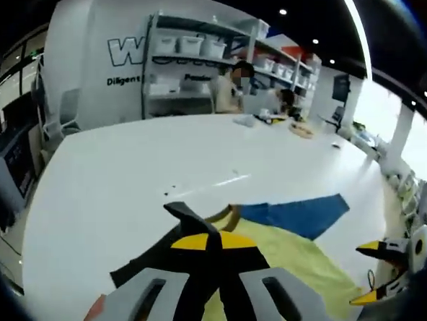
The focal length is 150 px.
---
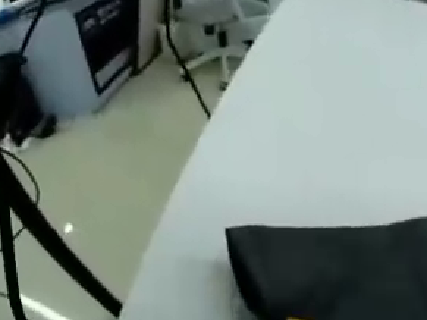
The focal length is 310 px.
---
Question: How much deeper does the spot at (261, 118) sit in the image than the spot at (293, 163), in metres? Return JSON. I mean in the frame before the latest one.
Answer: {"value_m": 0.46}

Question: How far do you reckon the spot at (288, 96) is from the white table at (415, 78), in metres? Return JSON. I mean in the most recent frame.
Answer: {"value_m": 0.17}

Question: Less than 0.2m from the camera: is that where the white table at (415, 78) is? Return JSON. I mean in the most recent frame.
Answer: {"value": false}

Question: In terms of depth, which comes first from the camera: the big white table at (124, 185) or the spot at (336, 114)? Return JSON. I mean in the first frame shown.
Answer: {"value": "big white table at (124, 185)"}

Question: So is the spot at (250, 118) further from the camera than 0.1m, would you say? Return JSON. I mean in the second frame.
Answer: {"value": true}

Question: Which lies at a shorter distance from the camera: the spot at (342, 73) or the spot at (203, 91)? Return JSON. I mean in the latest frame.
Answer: {"value": "spot at (342, 73)"}

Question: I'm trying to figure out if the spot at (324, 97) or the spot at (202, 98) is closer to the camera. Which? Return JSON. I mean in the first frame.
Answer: {"value": "spot at (202, 98)"}

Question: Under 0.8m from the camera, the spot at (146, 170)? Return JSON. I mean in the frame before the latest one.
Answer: {"value": true}

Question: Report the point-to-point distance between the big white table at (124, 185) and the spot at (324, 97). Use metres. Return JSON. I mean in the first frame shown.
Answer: {"value_m": 5.66}

